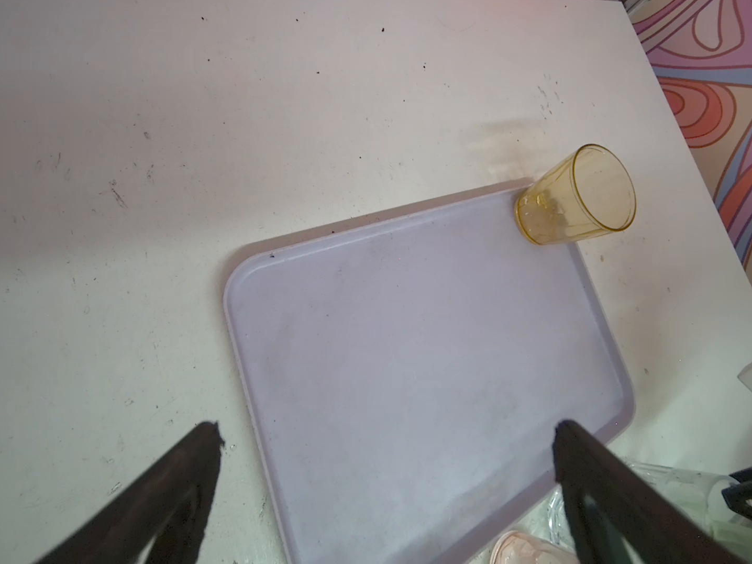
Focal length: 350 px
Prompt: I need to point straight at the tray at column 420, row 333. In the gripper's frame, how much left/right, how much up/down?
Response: It's 1.4 inches right and 5.0 inches down in the gripper's frame.

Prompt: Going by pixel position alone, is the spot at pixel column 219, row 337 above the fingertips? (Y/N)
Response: Y.

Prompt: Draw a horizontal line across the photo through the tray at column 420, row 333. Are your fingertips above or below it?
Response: The fingertips appear below the tray at column 420, row 333 in the photo.

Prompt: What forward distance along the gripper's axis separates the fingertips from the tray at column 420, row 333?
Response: Around 7.6 inches to go.

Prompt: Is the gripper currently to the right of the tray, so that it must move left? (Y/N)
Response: N

